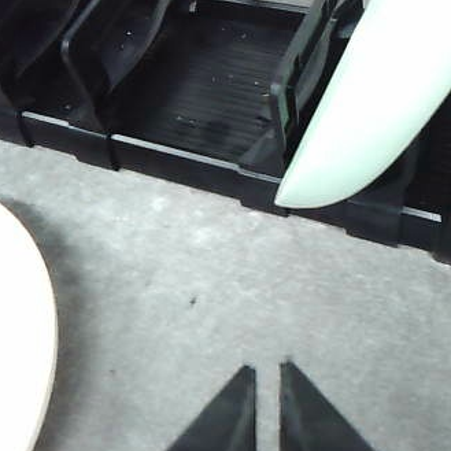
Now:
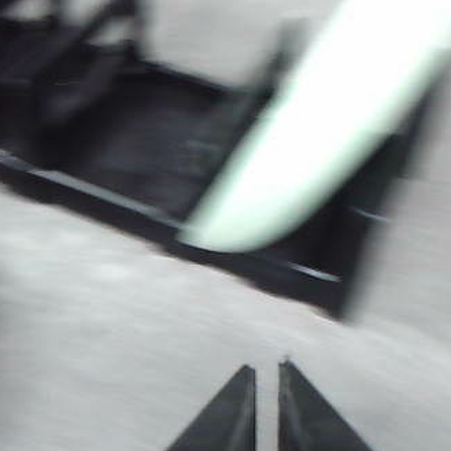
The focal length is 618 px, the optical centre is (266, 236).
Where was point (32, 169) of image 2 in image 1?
[99, 135]
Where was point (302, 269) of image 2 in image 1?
[405, 210]
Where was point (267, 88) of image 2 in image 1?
[343, 3]
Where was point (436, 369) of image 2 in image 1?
out of view
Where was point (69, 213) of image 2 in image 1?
[145, 177]
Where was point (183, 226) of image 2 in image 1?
[267, 178]
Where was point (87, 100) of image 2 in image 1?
[145, 50]
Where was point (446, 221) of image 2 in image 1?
out of view
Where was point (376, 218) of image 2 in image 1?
out of view
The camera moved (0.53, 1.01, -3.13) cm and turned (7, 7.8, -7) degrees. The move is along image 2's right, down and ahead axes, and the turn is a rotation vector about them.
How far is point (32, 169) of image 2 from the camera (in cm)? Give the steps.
In image 1: (99, 135)
Lens distortion: small
Corrected for the turn = (99, 135) rotated by (-7, -7.8, 7) degrees = (18, 183)
Parallax in x = 18 - 32 = -14 px
Pixels from centre = 18 - 266 = -248 px
Depth = (focal length * move right - pixels from centre * move ahead) / parallax = (618 * 0.53 - (-248) * (-3.13)) / (-14) = (327.54 - 776.24) / (-14) = -448.7 / (-14) = 32.0 cm
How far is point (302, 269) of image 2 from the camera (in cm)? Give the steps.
In image 1: (405, 210)
Lens distortion: small
Corrected for the turn = (405, 210) rotated by (-7, -7.8, 7) degrees = (317, 297)
Parallax in y = 297 - 269 = 28 px
Pixels from centre = 297 - 236 = 61 px
Depth = (focal length * move down - pixels from centre * move ahead) / parallax = (618 * 1.01 - 61 * (-3.13)) / 28 = (624.18 - (-190.93)) / 28 = 815.11 / 28 = 29.1 cm
